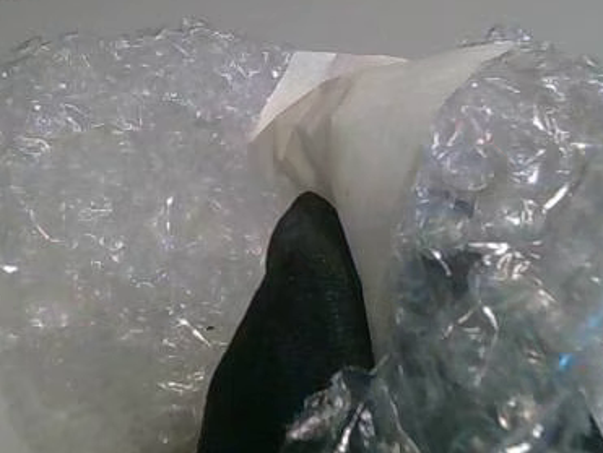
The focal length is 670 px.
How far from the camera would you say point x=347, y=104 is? 8.8cm
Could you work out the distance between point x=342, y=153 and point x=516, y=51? 2.5cm
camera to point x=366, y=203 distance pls 7.5cm
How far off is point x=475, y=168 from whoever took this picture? 7.0cm
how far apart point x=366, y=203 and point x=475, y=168 1.3cm
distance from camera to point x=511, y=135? 7.2cm
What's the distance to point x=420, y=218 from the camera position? 6.8cm
